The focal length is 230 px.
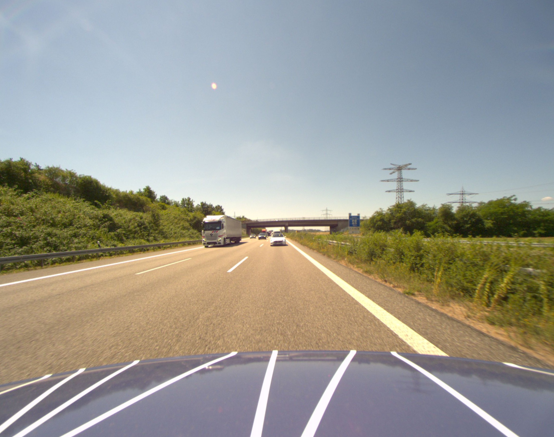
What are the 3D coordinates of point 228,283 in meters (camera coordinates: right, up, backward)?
(-1.62, -2.19, -7.53)

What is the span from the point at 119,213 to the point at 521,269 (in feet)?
114

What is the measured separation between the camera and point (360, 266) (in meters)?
10.4

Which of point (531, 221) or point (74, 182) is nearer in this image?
point (74, 182)

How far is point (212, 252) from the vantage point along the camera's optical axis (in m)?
20.7

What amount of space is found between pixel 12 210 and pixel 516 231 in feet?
351

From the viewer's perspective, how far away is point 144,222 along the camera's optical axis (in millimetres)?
30243

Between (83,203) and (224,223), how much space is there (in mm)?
15331

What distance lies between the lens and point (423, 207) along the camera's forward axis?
76.4 meters

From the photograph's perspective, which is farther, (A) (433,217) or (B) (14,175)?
(A) (433,217)

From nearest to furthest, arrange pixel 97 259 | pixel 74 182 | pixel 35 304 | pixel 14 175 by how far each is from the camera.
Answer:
pixel 35 304
pixel 97 259
pixel 14 175
pixel 74 182

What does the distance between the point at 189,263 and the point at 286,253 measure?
6976 mm

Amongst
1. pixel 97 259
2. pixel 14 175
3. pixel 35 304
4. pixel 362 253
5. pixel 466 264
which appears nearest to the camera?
pixel 466 264

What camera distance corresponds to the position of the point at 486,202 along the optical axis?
7748 cm

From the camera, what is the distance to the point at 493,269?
4.50 meters

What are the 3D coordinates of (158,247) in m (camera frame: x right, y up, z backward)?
(-14.90, -3.73, -28.59)

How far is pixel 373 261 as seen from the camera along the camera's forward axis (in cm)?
999

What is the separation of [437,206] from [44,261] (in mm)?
96472

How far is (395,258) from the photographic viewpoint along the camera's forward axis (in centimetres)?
810

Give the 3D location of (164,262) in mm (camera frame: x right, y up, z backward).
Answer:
(-7221, -2823, -14519)

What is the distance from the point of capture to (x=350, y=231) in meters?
75.9

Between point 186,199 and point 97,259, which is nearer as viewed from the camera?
point 97,259

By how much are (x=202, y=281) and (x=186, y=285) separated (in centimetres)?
60
